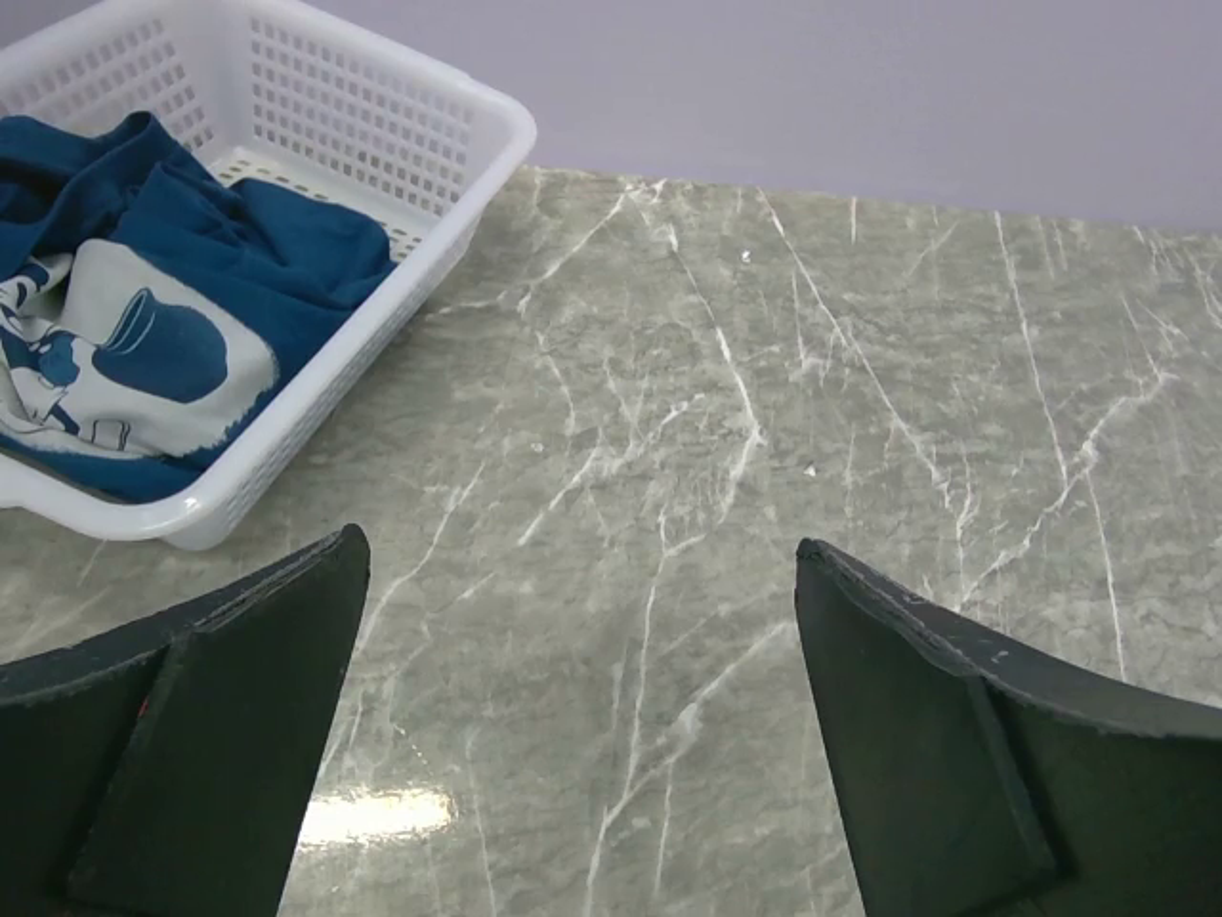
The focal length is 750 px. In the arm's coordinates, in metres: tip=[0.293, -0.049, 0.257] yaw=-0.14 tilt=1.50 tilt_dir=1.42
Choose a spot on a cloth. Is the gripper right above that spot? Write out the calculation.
Cloth: pixel (205, 291)
Spot straight below the gripper: (492, 800)
Error right in the picture ≈ -0.173 m
Error up in the picture ≈ 0.210 m
Picture right, in the arm's axes = (cos(yaw), sin(yaw)) = (cos(-0.14), sin(-0.14)) = (0.990, -0.140)
Picture up, in the arm's axes = (-sin(yaw), cos(yaw)) = (0.140, 0.990)
Move = error right × picture right + error up × picture up = -0.173 × (0.990, -0.140) + 0.210 × (0.140, 0.990) = (-0.142, 0.232) m
Target = tip + move = (0.293, -0.049) + (-0.142, 0.232) = (0.151, 0.183) m
Distance to move = √((-0.142)² + 0.232²) = 0.272 m
Lined up (within 0.02 m)? 0.272 ≥ 0.02, so no
